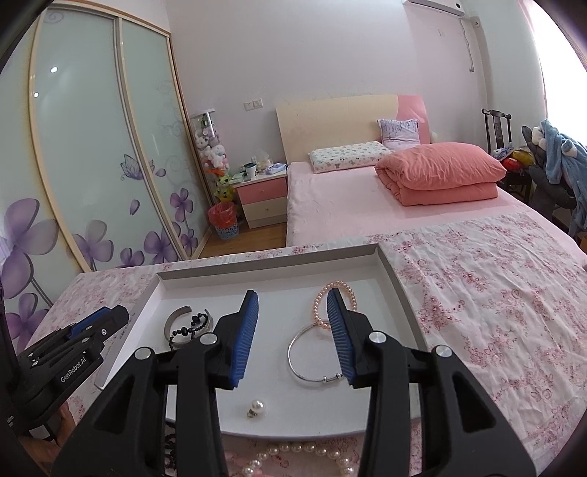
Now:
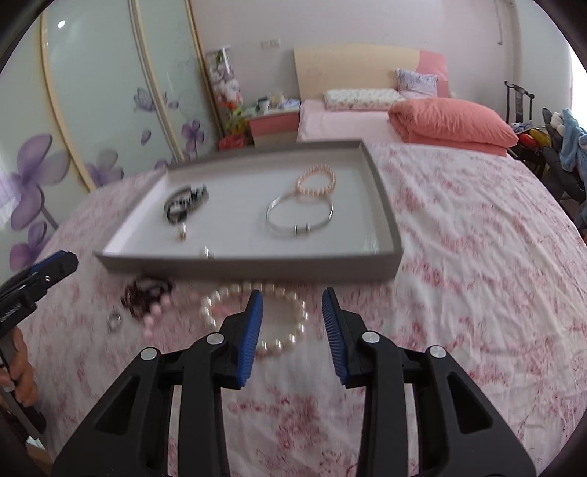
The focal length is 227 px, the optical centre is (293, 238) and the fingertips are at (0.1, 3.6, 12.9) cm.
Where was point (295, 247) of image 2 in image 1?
[327, 401]
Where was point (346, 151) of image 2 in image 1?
[360, 257]
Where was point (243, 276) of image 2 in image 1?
[279, 439]
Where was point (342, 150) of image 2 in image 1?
[356, 257]
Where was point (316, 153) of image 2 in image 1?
[327, 263]
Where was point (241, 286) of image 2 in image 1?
[278, 448]
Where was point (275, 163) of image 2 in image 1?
[283, 274]
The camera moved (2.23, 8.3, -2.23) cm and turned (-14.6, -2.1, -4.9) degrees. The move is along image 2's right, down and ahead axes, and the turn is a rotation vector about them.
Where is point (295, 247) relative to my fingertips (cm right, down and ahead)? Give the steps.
Same point in image 1: (327, 401)
Lens distortion: too large to triangulate
Depth ≈ 20.0 cm
Right of the camera = (x - centre x) × depth / focal length = (295 - 293) × 20.0 / 227 = 0.2 cm
Down from the camera = (y - centre y) × depth / focal length = (247 - 238) × 20.0 / 227 = 0.8 cm
Offset = (right, down, depth) - fingertips = (0.2, 0.8, 20.0) - (0.1, 3.6, 12.9) = (0.1, -2.8, 7.1) cm
Between the fingers? no
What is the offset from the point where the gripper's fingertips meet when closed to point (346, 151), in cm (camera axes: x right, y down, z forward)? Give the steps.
Same point in image 1: (360, 257)
Lens distortion: too large to triangulate
Depth ≈ 29.0 cm
Right of the camera ≈ 7.3 cm
Down from the camera ≈ -12.0 cm
Offset = (right, down, depth) - fingertips = (7.3, -12.0, 29.0) - (0.1, 3.6, 12.9) = (7.2, -15.6, 16.1) cm
Between the fingers? no
